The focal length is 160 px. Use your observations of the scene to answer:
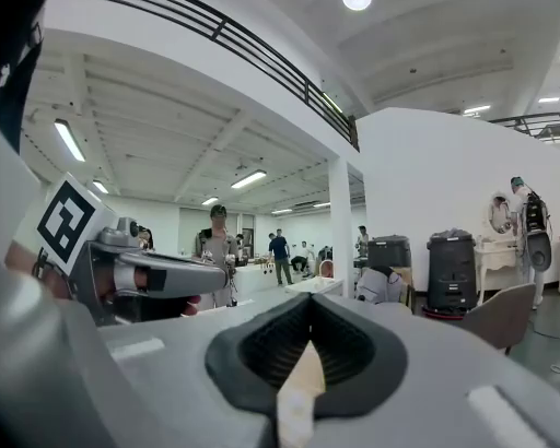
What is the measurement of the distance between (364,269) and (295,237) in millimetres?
4874

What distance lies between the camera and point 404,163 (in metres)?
2.352

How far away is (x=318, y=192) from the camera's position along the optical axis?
5.397 m

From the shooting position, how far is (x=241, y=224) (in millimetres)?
6095

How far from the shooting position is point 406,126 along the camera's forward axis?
2.280m

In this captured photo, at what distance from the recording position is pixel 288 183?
12.864 feet

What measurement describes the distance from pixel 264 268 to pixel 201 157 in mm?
3331

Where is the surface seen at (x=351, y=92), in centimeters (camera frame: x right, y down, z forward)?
(199.0, -392.3, 372.5)

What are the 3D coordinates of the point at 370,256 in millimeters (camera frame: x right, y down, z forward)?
(1256, 475, 2089)

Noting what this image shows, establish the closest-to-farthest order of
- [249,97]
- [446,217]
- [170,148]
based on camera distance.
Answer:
[249,97] → [446,217] → [170,148]

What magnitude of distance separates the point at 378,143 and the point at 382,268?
2.593 m

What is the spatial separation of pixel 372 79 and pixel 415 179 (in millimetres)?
4689

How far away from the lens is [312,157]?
2974mm

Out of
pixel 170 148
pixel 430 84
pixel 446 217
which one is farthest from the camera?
pixel 430 84

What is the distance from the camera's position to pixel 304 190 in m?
5.177

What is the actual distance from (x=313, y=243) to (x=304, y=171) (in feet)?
11.676

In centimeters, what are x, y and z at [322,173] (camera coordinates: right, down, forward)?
(83.5, -103.1, 314.9)

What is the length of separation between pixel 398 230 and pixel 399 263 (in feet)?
2.969

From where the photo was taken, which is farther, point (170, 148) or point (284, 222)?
point (284, 222)

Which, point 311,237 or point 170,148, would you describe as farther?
point 311,237

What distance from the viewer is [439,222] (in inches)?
75.04

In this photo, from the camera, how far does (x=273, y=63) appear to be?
185.0cm
